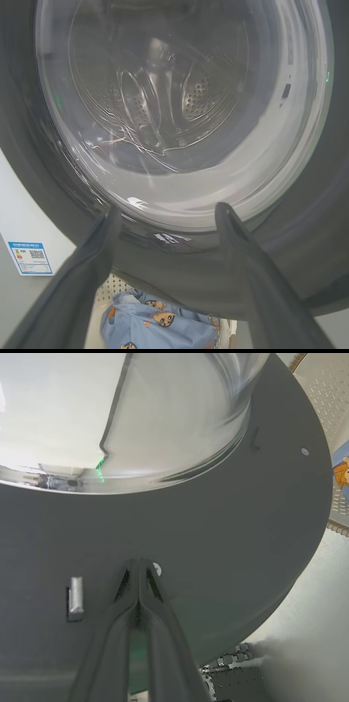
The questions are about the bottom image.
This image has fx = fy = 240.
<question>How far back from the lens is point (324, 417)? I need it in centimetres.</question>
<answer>Around 43.2 cm.</answer>
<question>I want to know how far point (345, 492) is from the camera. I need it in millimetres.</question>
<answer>Around 354 mm.</answer>
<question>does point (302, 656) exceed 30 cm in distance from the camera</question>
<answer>Yes.</answer>
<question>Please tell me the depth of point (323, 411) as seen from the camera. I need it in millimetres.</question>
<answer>Around 425 mm.</answer>
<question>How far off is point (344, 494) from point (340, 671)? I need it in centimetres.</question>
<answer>Around 32.1 cm.</answer>
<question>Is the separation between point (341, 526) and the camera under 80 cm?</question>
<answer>Yes.</answer>
